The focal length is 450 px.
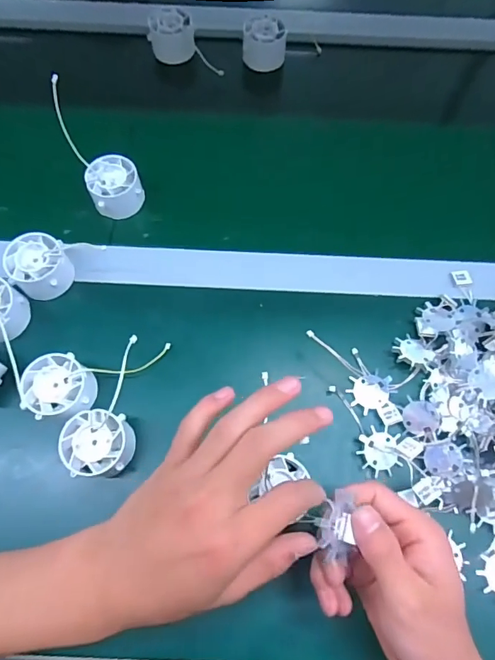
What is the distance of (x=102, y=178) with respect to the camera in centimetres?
43.5

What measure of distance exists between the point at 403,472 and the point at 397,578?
0.396 ft

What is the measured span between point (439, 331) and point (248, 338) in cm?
16.8

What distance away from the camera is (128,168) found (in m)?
0.441

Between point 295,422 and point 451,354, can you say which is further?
point 451,354

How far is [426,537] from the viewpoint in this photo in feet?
0.883

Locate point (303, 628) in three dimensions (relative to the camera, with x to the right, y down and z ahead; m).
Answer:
(0.040, 0.216, 0.324)

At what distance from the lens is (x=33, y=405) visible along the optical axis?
1.155 feet

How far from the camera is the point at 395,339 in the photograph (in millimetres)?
403

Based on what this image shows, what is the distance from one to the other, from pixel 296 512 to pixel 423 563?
8.4cm

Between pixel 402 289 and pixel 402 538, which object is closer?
pixel 402 538

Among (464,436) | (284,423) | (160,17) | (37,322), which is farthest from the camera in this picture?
(160,17)

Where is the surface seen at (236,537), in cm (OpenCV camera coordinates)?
(-0.6, 10.5, 22.7)

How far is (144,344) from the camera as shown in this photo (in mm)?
395

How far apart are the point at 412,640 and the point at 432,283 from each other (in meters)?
0.294

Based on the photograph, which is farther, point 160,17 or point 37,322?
point 160,17

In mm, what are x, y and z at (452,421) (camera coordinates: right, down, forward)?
(166, 74, 363)

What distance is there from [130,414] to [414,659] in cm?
25.7

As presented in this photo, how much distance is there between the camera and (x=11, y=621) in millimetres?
253

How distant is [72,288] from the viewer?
16.79 inches

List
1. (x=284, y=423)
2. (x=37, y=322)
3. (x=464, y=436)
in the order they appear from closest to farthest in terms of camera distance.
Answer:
(x=284, y=423) < (x=464, y=436) < (x=37, y=322)

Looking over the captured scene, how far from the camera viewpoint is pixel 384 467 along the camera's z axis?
0.364 metres

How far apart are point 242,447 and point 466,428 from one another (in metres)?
0.212
